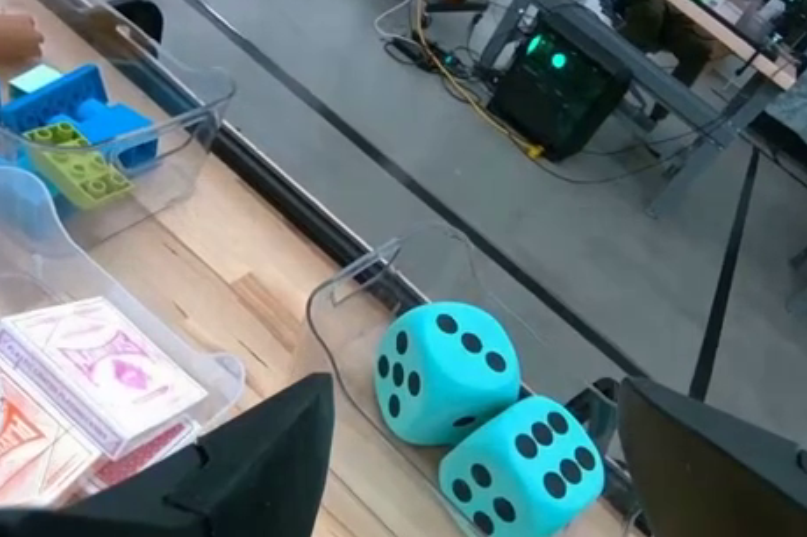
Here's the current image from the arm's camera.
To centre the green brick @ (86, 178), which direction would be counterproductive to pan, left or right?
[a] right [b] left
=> a
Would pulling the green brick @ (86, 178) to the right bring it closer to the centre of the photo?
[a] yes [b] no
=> a
